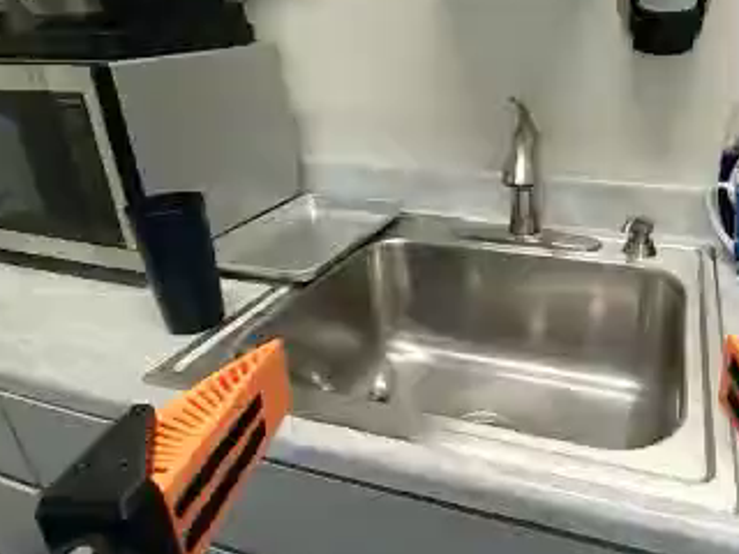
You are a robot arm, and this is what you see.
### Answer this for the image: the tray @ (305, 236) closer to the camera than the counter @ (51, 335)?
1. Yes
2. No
2. No

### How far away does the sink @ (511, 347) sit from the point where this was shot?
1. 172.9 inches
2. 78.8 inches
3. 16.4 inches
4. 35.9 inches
4. 35.9 inches

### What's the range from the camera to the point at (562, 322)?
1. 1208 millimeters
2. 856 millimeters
2. 856 millimeters

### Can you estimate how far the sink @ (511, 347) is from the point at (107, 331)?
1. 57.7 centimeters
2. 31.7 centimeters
1. 57.7 centimeters

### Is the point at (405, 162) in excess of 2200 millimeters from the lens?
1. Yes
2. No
2. No

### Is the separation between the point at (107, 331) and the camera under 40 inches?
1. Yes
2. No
1. Yes

